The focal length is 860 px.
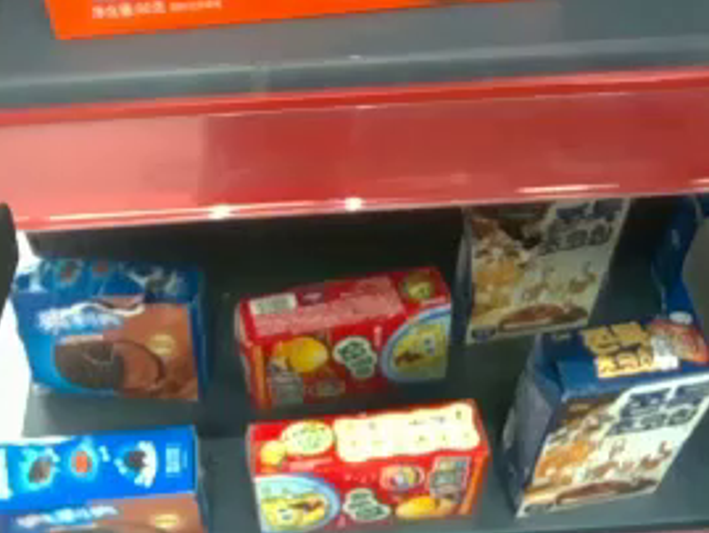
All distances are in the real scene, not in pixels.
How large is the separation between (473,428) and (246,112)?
335 mm

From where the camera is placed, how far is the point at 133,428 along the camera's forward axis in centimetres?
53.8

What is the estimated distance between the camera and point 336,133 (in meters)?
0.242

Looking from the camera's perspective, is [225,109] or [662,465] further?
[662,465]

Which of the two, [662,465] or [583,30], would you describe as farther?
[662,465]

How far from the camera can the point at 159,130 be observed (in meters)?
0.231

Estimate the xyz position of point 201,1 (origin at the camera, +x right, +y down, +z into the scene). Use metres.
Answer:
(-0.043, -0.074, 0.241)

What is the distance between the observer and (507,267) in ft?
1.782

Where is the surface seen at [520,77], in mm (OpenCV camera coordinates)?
(46, -53, 249)

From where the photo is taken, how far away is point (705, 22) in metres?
0.260

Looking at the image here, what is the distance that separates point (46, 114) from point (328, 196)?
0.084 metres

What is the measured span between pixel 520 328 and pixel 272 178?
1.192ft

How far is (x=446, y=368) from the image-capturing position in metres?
0.562

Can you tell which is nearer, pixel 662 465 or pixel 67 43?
pixel 67 43

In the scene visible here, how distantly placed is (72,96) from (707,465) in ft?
1.611

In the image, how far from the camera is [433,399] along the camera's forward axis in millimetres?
558

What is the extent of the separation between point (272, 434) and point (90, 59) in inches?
12.39

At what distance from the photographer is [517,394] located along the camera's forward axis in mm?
524

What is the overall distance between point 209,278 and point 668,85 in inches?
13.53

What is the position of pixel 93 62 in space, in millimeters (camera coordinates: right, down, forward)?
(-71, -56, 231)

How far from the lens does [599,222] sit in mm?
549
